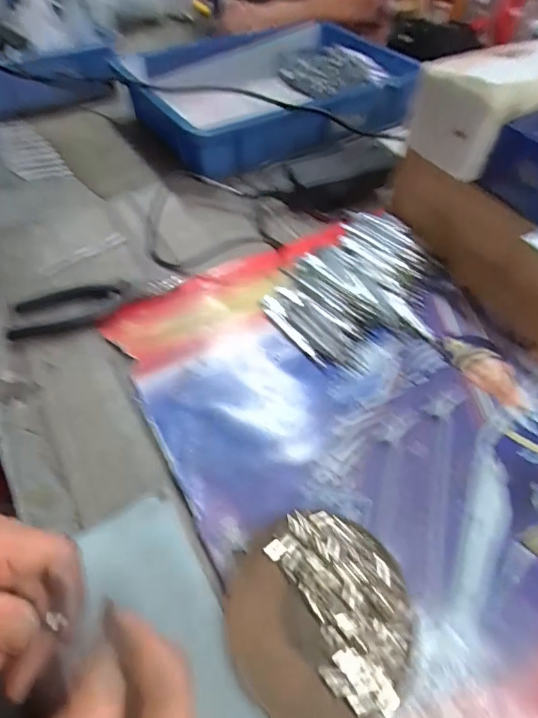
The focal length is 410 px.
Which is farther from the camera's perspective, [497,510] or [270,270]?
[270,270]

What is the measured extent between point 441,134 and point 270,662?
1.515 ft

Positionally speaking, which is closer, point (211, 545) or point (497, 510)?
point (211, 545)

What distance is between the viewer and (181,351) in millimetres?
387

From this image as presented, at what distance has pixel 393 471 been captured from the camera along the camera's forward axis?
33.0 cm

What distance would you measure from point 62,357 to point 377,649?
1.112 feet

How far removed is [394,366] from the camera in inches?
15.46

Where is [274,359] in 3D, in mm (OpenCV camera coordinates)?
(6, 0, 390)

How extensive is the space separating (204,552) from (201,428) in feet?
0.319

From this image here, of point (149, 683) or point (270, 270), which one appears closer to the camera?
point (149, 683)

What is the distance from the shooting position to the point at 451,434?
35.4 cm

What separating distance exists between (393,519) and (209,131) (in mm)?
465

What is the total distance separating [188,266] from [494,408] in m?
0.342

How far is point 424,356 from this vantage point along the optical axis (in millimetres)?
403

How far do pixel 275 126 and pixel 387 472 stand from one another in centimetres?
45.5

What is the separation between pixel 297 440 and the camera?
341mm

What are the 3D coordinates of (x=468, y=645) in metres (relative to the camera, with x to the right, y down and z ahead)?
(0.128, 0.184, 0.260)

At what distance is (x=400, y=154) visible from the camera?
18.60 inches

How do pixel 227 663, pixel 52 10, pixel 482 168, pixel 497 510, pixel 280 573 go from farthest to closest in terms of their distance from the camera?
pixel 52 10 → pixel 482 168 → pixel 497 510 → pixel 280 573 → pixel 227 663

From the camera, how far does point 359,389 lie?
378 mm

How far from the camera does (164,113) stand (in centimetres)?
51.4

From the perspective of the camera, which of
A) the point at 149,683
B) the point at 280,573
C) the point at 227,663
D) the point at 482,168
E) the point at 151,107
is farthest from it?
the point at 151,107

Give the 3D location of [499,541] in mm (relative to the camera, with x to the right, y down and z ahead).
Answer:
(171, 136, 301)
